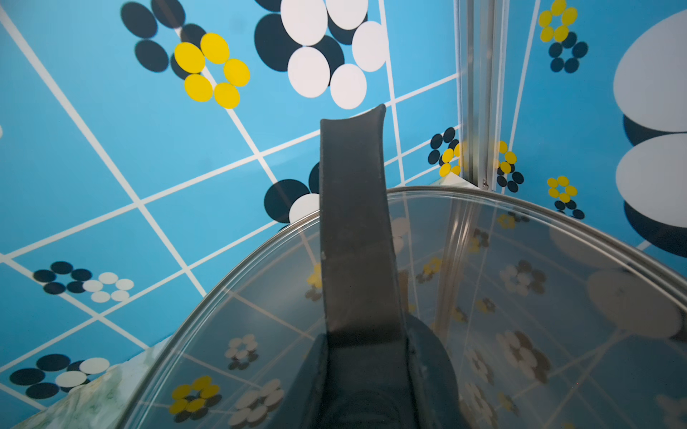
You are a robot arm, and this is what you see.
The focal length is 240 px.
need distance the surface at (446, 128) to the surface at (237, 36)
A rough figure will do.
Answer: 11 inches
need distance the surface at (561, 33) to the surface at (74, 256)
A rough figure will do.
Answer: 20 inches
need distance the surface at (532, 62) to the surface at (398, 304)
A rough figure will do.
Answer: 12 inches
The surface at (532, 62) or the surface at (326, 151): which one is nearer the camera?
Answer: The surface at (326, 151)
